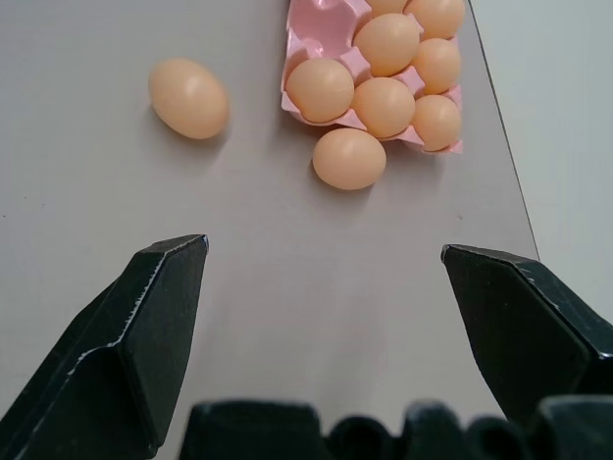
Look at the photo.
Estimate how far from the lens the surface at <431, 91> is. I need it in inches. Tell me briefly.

Its depth is about 11.0 inches.

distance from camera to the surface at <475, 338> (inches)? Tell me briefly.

Roughly 3.5 inches from the viewpoint.

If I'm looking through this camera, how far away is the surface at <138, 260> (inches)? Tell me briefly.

It's about 2.8 inches away.

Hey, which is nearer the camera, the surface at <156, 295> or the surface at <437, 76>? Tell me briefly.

Pretty sure it's the surface at <156, 295>.

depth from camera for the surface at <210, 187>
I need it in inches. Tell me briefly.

Maybe 8.7 inches.

